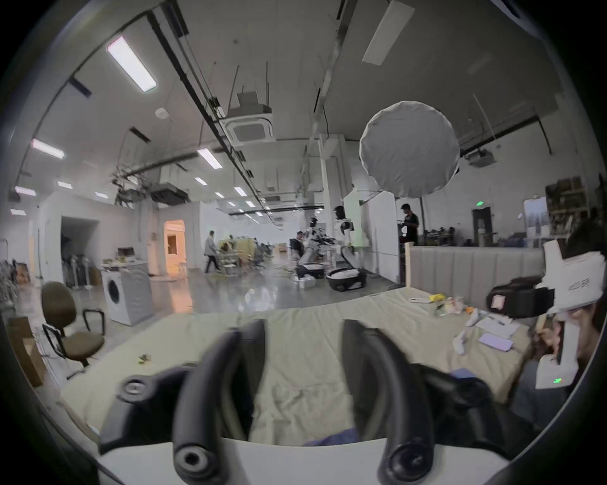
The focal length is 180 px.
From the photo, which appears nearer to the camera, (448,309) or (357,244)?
(448,309)

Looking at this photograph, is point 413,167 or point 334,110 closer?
point 413,167

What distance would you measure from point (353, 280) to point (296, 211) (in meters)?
5.670

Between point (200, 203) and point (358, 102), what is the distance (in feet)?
22.990

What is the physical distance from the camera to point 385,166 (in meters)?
1.328

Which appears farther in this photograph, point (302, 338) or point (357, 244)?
point (357, 244)

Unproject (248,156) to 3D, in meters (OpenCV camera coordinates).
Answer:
(-2.540, -3.979, 7.349)

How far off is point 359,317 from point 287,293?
2639 millimetres

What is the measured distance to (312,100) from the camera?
14.275 feet

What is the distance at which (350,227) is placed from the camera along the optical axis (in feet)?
10.377

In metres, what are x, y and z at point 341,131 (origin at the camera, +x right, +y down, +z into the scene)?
(1.472, -4.348, 6.056)

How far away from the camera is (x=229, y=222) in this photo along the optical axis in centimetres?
761.7

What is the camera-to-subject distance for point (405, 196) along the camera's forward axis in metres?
1.429

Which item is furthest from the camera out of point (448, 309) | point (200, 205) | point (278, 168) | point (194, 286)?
point (278, 168)

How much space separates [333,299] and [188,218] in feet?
22.331

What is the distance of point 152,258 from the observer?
5.852m

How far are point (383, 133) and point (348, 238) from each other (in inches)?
86.10

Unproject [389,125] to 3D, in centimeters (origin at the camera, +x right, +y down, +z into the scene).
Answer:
(64.2, -89.1, 106.8)

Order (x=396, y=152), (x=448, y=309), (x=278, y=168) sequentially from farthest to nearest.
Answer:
(x=278, y=168) > (x=396, y=152) > (x=448, y=309)

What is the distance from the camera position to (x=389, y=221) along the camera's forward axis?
10.178 feet

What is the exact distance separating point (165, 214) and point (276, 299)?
271.43 inches

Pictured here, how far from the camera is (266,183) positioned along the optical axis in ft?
28.077

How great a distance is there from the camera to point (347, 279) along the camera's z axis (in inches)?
121.58
